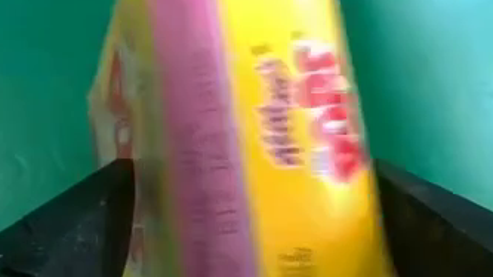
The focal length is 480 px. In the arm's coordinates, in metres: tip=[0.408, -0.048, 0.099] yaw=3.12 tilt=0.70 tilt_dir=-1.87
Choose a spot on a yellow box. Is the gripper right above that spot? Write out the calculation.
Yellow box: pixel (239, 135)
Going straight down, the gripper lands at: (260, 183)
Error right in the picture ≈ -0.013 m
Error up in the picture ≈ 0.004 m
Picture right, in the arm's axes = (cos(yaw), sin(yaw)) = (cos(3.12), sin(3.12)) = (-1.000, 0.022)
Picture up, in the arm's axes = (-sin(yaw), cos(yaw)) = (-0.022, -1.000)
Move = error right · picture right + error up · picture up = -0.013 · (-1.000, 0.022) + 0.004 · (-0.022, -1.000) = (0.013, -0.004) m
New position = tip + move = (0.408, -0.048) + (0.013, -0.004) = (0.421, -0.052) m
Length of the move = √(0.013² + (-0.004)²) = 0.014 m
Lined up (within 0.02 m)? 0.014 < 0.02, so yes
